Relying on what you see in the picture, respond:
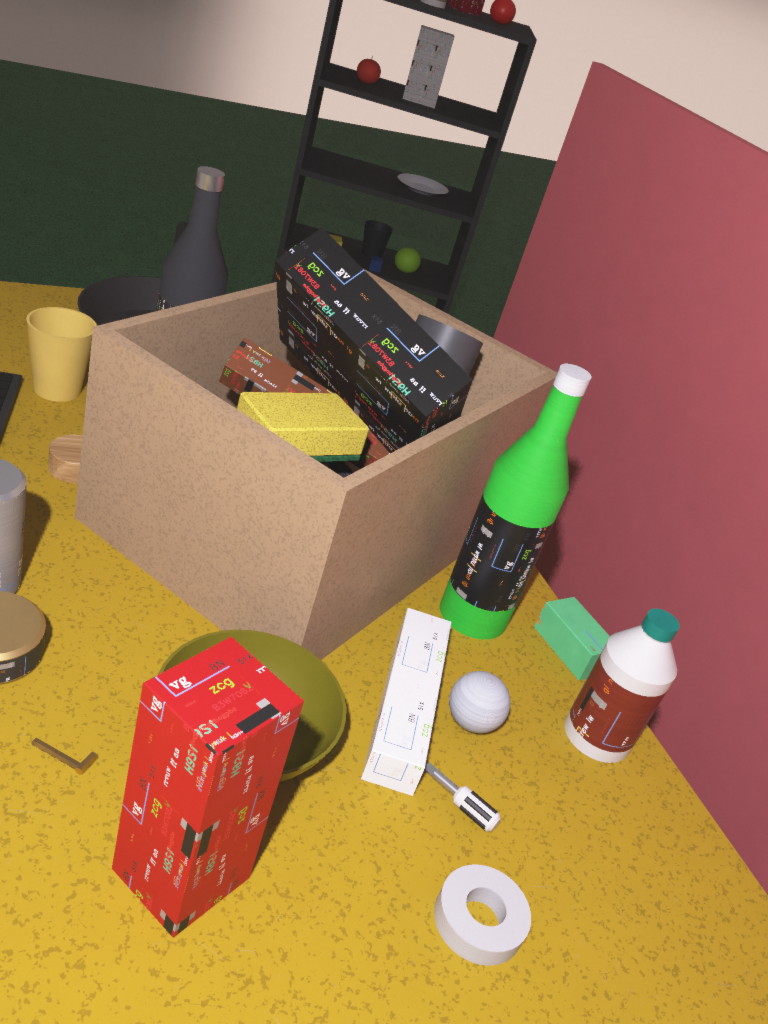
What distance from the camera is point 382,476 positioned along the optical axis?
797 mm

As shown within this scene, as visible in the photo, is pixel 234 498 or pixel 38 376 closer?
pixel 234 498

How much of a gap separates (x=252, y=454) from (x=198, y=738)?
30.6cm

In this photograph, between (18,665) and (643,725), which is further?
(643,725)

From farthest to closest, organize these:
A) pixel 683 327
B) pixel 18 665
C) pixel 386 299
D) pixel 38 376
pixel 683 327, pixel 38 376, pixel 386 299, pixel 18 665

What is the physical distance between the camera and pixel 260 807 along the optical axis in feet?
2.106

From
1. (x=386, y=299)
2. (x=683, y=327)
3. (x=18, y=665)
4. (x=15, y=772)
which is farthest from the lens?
(x=683, y=327)

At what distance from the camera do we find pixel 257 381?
955 millimetres

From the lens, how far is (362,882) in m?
0.727

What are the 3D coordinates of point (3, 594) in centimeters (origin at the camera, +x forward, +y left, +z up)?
(82.3, 33.0, -7.2)

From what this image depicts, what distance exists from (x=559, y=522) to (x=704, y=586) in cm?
33.6

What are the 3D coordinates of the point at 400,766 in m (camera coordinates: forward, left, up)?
(0.790, -0.014, -0.212)

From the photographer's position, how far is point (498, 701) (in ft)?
2.807

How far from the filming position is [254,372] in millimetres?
958

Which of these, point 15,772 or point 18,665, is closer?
point 15,772

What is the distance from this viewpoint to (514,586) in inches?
37.82

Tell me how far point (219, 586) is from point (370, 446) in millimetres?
213

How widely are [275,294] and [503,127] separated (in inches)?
72.62

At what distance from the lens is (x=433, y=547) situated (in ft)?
3.308

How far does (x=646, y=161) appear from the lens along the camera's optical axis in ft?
4.506

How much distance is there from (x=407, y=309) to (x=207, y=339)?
0.260 meters

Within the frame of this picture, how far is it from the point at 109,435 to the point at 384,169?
89.92 inches

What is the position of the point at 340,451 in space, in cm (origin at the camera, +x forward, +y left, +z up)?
(89.8, 4.1, 5.7)
